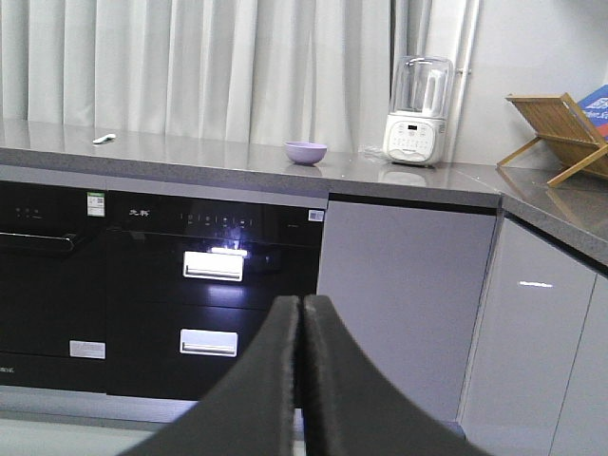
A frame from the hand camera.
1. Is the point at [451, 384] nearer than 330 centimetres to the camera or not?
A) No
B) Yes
B)
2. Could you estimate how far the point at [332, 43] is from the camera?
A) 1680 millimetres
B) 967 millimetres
A)
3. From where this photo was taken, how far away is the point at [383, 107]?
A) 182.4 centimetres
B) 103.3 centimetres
A)
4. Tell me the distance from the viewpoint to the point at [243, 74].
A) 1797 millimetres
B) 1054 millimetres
A)
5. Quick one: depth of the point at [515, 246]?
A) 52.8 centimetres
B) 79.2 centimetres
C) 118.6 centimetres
C)
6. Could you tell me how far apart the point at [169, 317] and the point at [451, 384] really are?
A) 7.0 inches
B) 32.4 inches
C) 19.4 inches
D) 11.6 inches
B)
